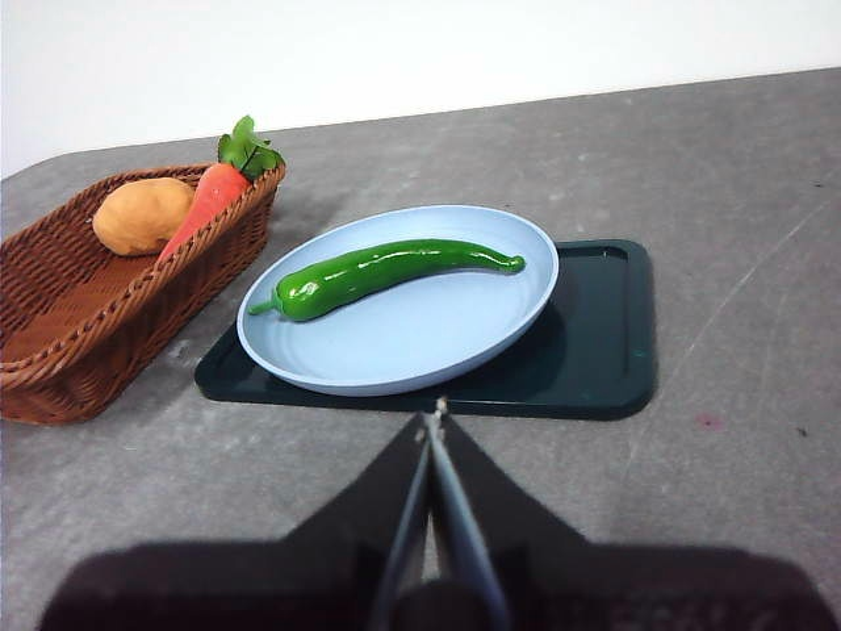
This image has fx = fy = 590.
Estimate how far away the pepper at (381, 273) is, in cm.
38.6
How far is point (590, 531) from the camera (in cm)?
23.7
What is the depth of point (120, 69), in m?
0.821
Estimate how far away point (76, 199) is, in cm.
50.4
